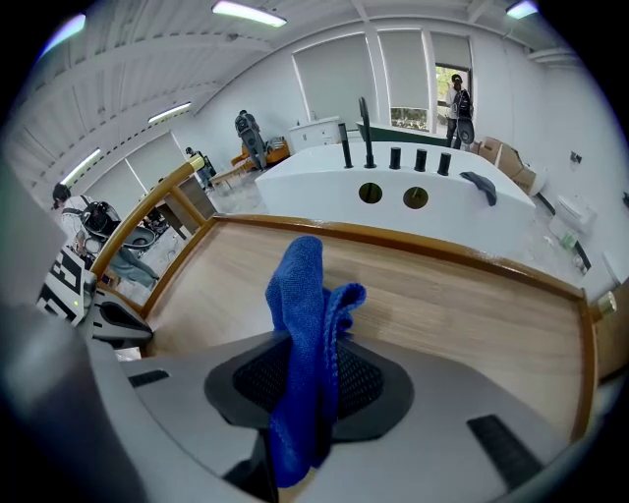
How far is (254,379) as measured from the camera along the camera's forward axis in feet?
0.20

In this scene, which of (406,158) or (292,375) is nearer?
(292,375)

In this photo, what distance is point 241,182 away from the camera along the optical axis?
3.15 metres

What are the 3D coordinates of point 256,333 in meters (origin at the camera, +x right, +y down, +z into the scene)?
(-0.052, 0.069, 0.126)

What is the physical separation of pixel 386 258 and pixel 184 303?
0.897 ft

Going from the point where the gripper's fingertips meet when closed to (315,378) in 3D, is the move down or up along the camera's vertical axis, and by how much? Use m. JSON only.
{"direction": "down", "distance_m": 0.027}

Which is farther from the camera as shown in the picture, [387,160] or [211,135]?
[211,135]

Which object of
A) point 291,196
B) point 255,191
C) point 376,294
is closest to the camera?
point 376,294

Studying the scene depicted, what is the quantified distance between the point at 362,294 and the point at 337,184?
675 mm

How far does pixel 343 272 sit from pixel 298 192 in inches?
30.00

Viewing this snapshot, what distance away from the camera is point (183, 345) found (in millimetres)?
136

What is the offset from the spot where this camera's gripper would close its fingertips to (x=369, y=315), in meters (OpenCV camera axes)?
(0.053, -0.009, 0.003)

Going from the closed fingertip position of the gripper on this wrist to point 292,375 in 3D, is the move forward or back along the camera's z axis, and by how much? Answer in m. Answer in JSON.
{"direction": "back", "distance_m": 0.021}

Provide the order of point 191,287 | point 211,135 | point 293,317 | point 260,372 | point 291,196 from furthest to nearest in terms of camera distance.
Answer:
point 211,135 > point 291,196 > point 191,287 > point 293,317 > point 260,372

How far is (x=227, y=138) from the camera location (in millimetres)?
3269

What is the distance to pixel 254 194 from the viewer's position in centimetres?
234.8

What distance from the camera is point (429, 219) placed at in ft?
1.85

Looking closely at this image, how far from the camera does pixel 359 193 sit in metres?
0.64

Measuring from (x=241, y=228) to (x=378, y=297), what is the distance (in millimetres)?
231

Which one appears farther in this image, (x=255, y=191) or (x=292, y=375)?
(x=255, y=191)

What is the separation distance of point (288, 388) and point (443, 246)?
17.1 cm

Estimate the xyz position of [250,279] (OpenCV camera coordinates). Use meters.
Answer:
(-0.072, 0.023, 0.167)

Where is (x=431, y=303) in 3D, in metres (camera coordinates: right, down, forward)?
(0.097, 0.035, 0.098)

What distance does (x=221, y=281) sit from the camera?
0.590ft

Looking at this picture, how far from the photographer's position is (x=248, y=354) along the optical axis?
0.07 m

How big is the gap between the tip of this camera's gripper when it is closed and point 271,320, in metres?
0.04

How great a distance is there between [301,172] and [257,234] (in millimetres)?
636
